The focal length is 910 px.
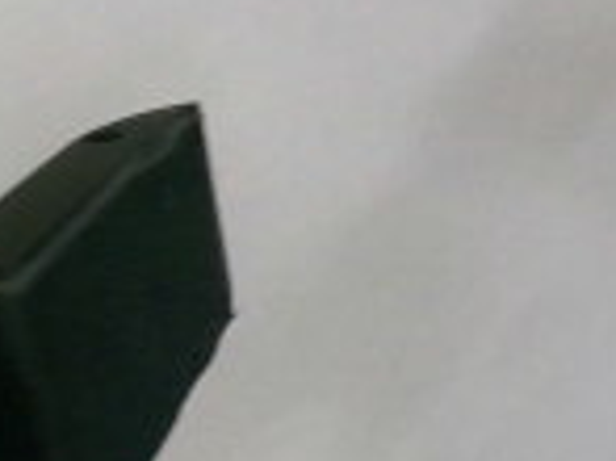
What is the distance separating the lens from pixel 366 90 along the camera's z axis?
0.796 ft

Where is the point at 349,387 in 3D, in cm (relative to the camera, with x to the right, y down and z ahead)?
(1.0, 3.5, 20.3)

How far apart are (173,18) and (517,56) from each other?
0.092 m

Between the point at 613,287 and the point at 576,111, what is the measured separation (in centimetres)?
5.3

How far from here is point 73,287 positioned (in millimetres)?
83

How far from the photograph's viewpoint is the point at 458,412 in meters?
0.200

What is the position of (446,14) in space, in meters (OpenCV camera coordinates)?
(0.039, -0.061, 0.256)

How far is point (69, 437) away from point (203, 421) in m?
0.121

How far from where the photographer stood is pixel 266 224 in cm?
22.3

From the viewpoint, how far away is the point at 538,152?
0.233m

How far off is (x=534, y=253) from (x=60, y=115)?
0.119 meters

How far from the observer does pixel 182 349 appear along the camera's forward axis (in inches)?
4.00

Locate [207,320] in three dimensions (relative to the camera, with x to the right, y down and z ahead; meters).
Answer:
(-0.011, 0.010, 0.107)

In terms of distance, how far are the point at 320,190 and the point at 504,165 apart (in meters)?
0.047

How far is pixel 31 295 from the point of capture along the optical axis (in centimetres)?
7.7

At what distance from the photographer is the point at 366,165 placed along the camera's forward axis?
0.231m

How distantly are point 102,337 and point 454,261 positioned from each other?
5.55 inches

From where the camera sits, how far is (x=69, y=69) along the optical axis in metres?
0.245
